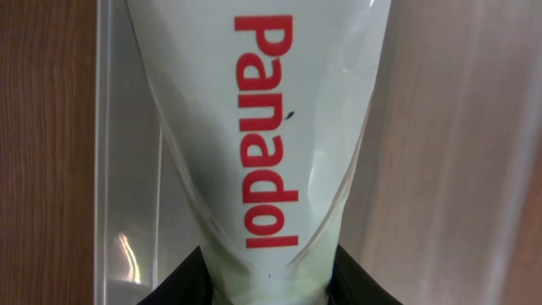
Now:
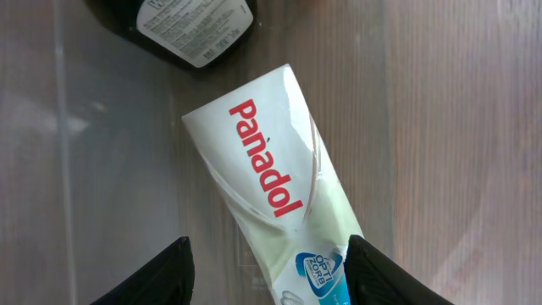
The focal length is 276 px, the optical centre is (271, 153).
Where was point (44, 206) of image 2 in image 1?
[98, 107]
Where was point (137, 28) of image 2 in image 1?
out of view
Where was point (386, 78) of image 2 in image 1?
[395, 38]
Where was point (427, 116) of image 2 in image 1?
[420, 74]
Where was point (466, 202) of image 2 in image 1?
[436, 144]
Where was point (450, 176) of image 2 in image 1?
[428, 123]
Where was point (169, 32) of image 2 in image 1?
out of view
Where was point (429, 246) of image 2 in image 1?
[403, 175]
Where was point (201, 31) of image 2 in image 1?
out of view
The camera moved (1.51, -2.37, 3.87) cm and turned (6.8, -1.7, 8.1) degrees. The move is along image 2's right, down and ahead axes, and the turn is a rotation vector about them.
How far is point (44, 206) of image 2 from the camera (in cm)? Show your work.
Match in image 1: (98, 107)
Lens distortion: small
Without the rotation = (98, 107) rotated by (-6.8, 1.7, -8.1) degrees = (108, 164)
Disparity in x = 108 - 44 = 64 px
Pixels from centre = 108 - 271 = -163 px
Depth = (focal length * move right - pixels from centre * move ahead) / disparity = (276 * 1.51 - (-163) * 3.87) / 64 = (416.76 - (-630.81)) / 64 = 1047.57 / 64 = 16.4 cm
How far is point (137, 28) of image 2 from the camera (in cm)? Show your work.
Match in image 1: out of view, so can't triangulate
Estimated depth: about 9.0 cm
